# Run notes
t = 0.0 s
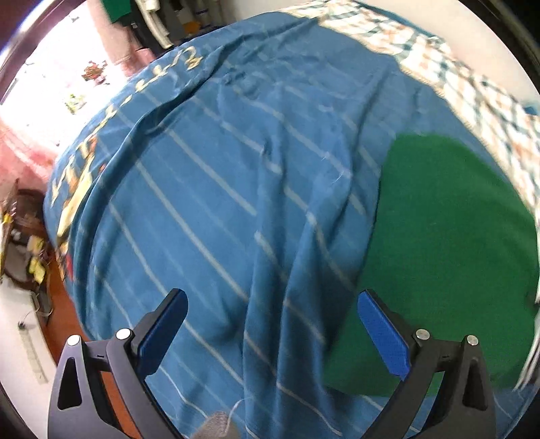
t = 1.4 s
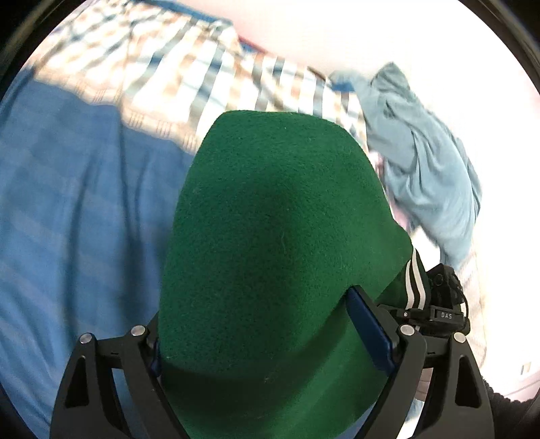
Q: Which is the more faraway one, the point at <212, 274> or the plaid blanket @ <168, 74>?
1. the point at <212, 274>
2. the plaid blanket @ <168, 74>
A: 2. the plaid blanket @ <168, 74>
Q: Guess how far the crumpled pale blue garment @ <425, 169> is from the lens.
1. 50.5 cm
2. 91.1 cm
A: 1. 50.5 cm
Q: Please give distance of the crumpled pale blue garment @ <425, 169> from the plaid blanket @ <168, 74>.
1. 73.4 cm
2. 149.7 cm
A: 1. 73.4 cm
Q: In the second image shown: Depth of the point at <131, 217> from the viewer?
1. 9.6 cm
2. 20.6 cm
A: 2. 20.6 cm
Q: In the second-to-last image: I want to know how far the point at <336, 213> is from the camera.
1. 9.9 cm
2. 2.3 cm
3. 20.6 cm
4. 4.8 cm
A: 3. 20.6 cm
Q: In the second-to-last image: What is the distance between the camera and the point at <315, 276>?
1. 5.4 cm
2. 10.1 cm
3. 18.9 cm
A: 3. 18.9 cm
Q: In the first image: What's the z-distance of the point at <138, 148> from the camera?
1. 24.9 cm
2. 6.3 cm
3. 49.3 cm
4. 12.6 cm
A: 1. 24.9 cm
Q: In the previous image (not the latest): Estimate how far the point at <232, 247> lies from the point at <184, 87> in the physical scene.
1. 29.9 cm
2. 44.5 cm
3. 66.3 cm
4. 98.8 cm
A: 1. 29.9 cm
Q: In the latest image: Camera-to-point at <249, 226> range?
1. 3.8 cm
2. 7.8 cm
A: 2. 7.8 cm
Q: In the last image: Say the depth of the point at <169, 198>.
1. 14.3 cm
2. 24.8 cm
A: 2. 24.8 cm
